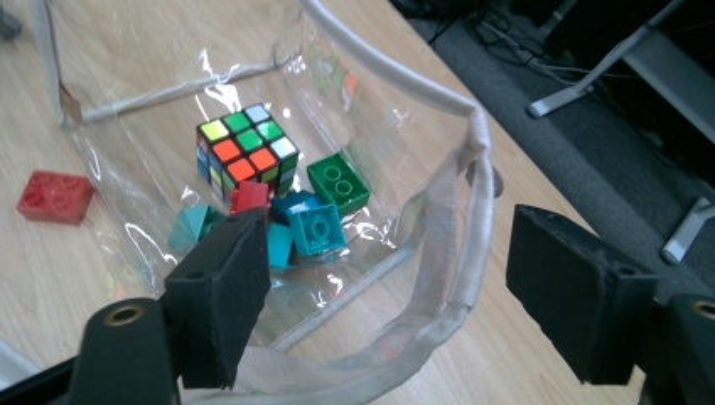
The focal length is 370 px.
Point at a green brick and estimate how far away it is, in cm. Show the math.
Position in the image: (338, 183)
Opposite edges: (323, 159), (354, 211)
Size in the image = sqrt((354 - 323)**2 + (211 - 159)**2) = 61 px
True size ~ 5.1 cm
Depth = focal length * true size / size in the image = 370 * 5.1 / 61 = 30.9 cm
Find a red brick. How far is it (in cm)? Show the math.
Position in the image: (54, 196)
Opposite edges: (52, 221), (59, 173)
Size in the image = sqrt((59 - 52)**2 + (221 - 173)**2) = 49 px
True size ~ 3.5 cm
Depth = focal length * true size / size in the image = 370 * 3.5 / 49 = 26.4 cm
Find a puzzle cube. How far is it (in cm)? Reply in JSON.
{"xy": [247, 152], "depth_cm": 26.4}
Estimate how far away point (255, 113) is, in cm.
28.1
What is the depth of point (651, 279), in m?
0.063
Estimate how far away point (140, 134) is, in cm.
30.6
